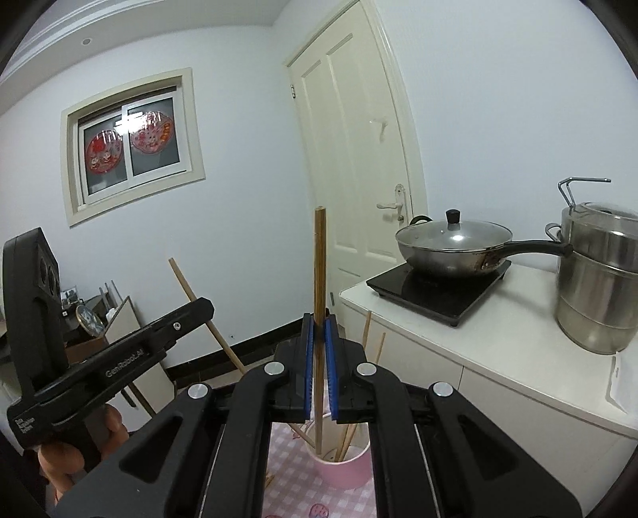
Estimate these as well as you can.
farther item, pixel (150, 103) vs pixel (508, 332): pixel (150, 103)
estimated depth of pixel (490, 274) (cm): 50.5
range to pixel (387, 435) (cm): 5.0
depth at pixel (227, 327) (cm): 161.2
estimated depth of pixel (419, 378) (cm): 45.6
